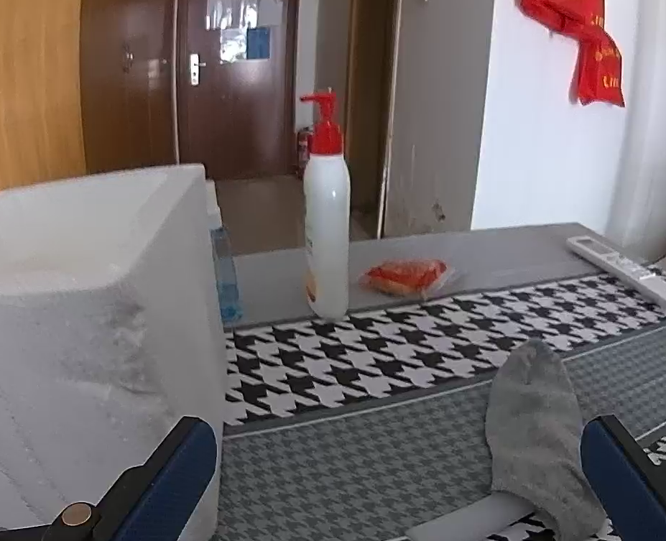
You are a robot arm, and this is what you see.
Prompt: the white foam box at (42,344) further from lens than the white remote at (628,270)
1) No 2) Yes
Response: 1)

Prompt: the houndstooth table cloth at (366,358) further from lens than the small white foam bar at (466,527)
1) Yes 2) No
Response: 1)

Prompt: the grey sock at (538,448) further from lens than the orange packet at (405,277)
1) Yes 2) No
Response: 2)

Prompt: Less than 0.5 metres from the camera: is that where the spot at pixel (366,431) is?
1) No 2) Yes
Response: 2)

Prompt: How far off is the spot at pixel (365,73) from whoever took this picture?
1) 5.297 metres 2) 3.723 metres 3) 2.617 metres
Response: 3)

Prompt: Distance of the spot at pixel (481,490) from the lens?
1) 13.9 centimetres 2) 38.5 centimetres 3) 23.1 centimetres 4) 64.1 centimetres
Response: 3)

